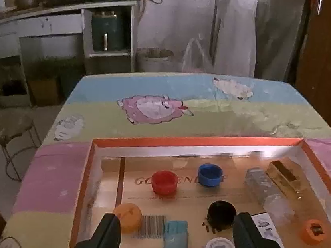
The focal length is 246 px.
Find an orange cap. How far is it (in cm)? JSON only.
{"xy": [128, 217], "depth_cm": 22.9}
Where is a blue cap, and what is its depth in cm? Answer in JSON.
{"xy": [210, 175], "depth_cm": 29.7}
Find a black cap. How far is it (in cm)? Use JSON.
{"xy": [220, 212], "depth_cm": 24.3}
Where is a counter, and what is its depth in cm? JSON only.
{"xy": [49, 178], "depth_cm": 27.7}
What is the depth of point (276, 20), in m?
1.294
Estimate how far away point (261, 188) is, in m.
0.262
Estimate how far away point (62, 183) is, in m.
0.275
